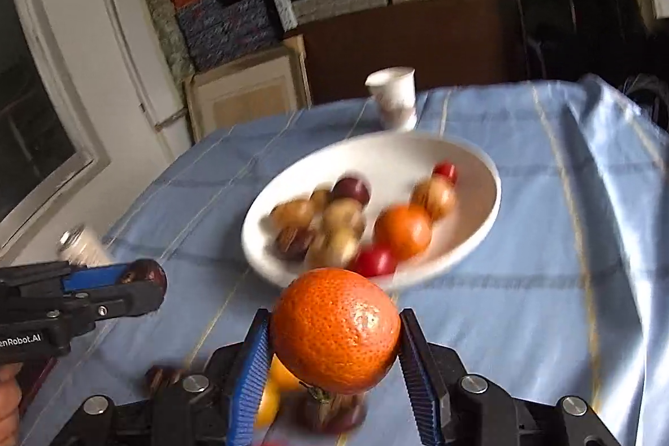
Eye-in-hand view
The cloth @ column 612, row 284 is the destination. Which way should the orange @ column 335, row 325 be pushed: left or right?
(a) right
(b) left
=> (a) right
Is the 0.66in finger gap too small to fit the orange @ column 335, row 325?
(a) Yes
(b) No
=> (a) Yes
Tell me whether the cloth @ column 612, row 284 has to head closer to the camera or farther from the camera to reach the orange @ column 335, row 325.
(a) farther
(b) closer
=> (b) closer
